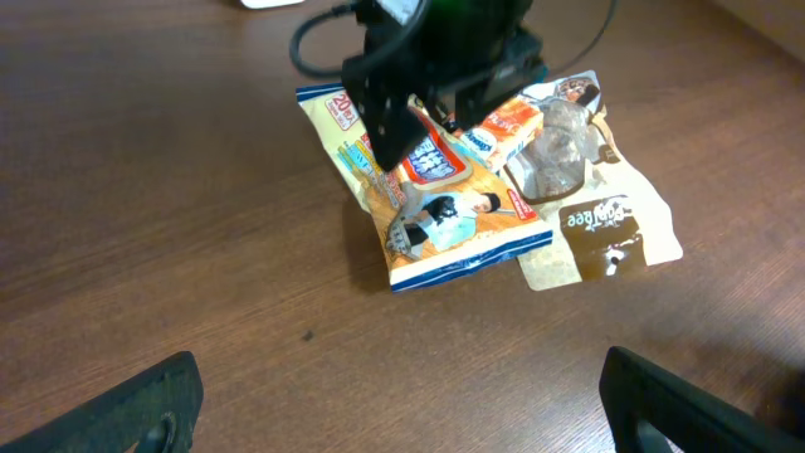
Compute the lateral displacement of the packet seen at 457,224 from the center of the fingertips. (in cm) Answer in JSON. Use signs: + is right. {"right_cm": 4.1}
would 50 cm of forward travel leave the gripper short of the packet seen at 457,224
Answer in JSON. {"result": false}
